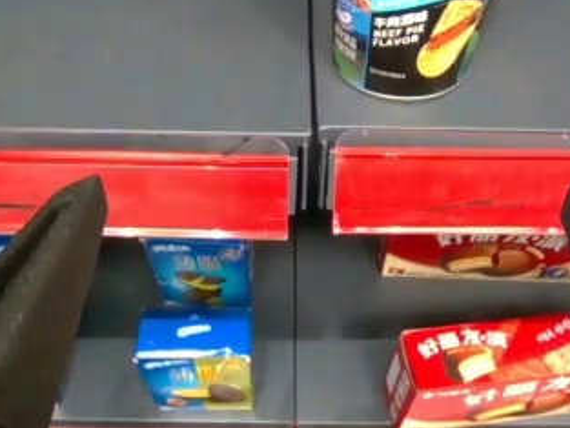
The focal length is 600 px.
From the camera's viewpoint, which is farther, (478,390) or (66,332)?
(478,390)

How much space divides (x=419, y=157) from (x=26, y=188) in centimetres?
16.3

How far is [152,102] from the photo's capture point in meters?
0.259

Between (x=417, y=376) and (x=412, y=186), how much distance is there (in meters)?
0.269

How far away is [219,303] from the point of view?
0.577 m

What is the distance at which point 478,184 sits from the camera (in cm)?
24.9

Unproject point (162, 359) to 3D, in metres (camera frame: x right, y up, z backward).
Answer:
(-0.093, -0.112, -0.461)

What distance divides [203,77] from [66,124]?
0.202 ft

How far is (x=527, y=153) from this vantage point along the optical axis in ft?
0.800

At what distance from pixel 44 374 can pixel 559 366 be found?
47.1 centimetres

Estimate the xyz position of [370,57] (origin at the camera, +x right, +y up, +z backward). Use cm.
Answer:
(3.5, 6.3, -24.5)

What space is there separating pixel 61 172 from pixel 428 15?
0.159m

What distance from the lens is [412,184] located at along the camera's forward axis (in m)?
0.249

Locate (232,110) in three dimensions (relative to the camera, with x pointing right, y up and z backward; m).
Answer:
(-0.022, 0.044, -0.257)

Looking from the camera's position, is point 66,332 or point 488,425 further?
point 488,425

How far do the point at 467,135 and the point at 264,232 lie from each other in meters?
0.093

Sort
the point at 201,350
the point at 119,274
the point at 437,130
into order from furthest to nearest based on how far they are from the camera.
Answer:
the point at 119,274
the point at 201,350
the point at 437,130

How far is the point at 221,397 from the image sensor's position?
51.3cm

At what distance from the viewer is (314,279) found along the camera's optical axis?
629 millimetres

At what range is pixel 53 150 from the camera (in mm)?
250

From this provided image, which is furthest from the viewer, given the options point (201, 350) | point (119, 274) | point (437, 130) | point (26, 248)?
point (119, 274)

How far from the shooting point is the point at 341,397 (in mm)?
552

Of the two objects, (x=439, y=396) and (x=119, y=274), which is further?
(x=119, y=274)
